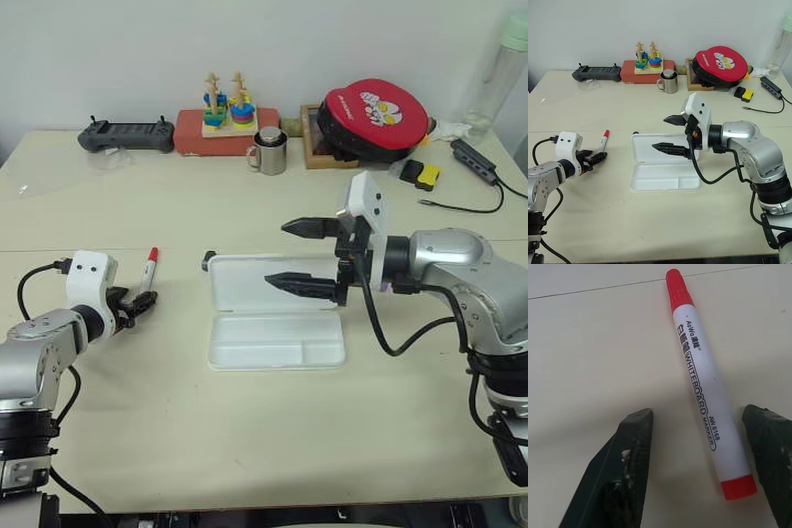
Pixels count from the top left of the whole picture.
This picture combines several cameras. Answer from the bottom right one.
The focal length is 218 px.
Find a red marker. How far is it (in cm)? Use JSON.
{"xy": [702, 390], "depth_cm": 10.2}
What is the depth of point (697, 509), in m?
0.091
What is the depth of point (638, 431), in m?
0.078
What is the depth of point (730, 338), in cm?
12.9
